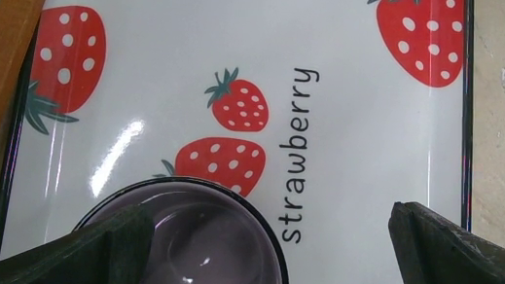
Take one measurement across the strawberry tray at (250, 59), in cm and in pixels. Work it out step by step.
Actual size ≈ 27.0 cm
Edges: (10, 137), (470, 140)
Size in the image = √((470 - 10)² + (140 - 137)²) = 460 px
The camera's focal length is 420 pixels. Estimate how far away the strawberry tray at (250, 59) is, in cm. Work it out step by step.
Depth = focal length · actual size / size in the image = 420 · 27.0 / 460 = 24.7 cm
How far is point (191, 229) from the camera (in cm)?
23.1
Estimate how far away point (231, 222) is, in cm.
23.4
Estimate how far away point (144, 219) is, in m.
0.143
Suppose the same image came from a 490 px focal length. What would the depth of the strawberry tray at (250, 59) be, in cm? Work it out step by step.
Depth = focal length · actual size / size in the image = 490 · 27.0 / 460 = 28.8 cm
